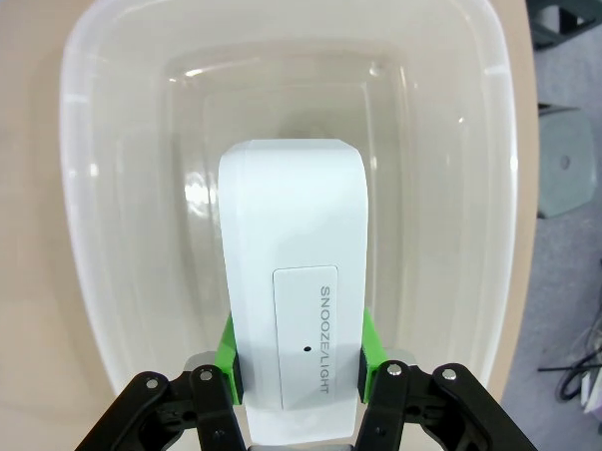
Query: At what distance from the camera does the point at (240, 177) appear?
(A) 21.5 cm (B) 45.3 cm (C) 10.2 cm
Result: C
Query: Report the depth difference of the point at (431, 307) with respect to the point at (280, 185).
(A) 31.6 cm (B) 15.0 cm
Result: B
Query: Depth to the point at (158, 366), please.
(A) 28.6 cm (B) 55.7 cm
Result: A
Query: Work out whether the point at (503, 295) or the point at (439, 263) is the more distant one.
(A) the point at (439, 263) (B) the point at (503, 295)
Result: A
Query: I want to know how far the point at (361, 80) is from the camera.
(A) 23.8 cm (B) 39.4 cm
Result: A
